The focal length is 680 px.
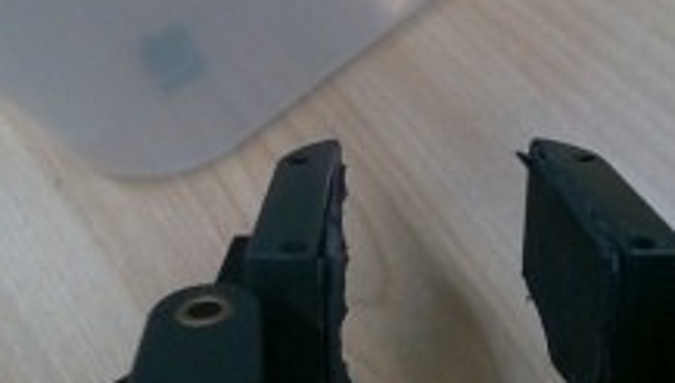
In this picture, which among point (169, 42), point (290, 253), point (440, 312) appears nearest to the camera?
point (290, 253)

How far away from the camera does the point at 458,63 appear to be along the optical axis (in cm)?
14.3

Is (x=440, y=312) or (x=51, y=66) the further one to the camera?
(x=51, y=66)

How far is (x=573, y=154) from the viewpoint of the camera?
9.0 cm

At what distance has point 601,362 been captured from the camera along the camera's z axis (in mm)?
73

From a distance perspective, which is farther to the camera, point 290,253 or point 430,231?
point 430,231

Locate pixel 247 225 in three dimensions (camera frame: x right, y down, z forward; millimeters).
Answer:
(-18, 7, 135)

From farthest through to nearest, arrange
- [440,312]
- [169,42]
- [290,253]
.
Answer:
[169,42], [440,312], [290,253]

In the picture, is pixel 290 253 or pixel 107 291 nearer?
pixel 290 253

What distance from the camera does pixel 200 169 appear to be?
14.0cm

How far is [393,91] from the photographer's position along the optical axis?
0.467 feet

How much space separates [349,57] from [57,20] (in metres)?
0.068

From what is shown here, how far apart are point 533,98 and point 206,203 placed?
71 mm

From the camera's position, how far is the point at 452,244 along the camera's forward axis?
0.130 m

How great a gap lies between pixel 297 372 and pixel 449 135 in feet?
0.252

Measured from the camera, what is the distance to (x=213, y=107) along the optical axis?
14.3 centimetres

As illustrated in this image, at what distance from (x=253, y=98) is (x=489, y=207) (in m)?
0.054

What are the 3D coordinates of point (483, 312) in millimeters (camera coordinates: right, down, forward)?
(27, 22, 126)

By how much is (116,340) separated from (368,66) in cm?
7.4

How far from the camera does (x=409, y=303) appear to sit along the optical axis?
127mm

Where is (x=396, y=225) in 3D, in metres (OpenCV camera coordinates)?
(0.012, 0.007, 0.133)

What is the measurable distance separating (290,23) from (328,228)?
0.082 metres

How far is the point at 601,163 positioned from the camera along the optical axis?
0.087 meters
